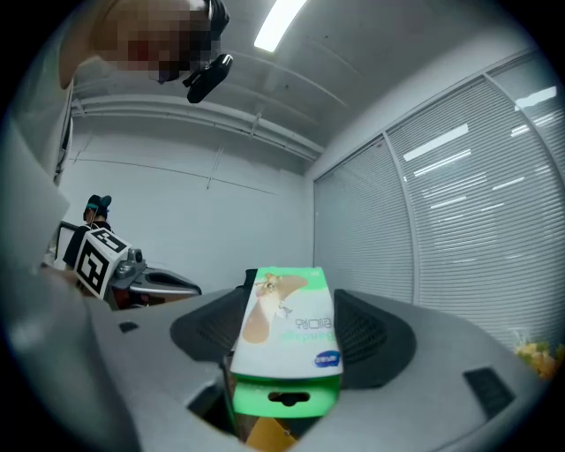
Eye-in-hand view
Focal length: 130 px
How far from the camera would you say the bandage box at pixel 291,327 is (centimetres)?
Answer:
I'd say 8.7 cm.
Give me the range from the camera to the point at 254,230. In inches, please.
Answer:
I'd estimate 60.4 in.
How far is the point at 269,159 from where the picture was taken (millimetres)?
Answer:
The depth is 1819 mm.
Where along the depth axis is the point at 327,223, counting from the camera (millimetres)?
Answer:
Estimated at 1418 mm.
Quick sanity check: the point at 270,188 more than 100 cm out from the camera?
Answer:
Yes.
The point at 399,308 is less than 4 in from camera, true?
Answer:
Yes.
